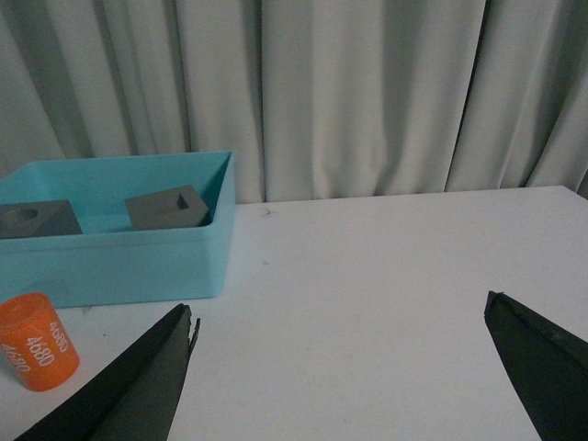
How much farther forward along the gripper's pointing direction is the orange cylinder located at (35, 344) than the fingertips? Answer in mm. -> 138mm
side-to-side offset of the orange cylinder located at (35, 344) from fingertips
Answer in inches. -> 9.0in left
